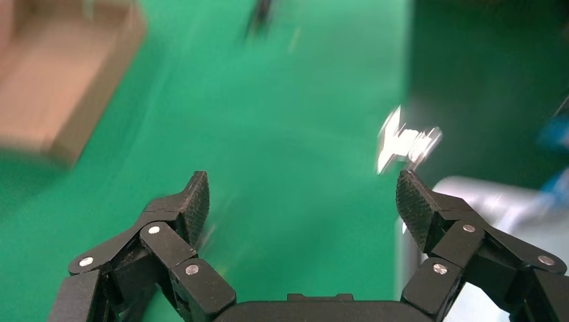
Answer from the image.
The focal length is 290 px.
**Question:** For this image, determine the depth of point (233,200). Give it in mm.
**Answer:** 298

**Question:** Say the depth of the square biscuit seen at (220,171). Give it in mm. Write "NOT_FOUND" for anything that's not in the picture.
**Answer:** NOT_FOUND

**Question:** i need the depth for the box seen at (64,88)
Give it in mm. Write "NOT_FOUND" for anything that's not in the picture.
**Answer:** 350

**Question:** Distance of point (346,307) from the lens? Give it in mm.
**Answer:** 72

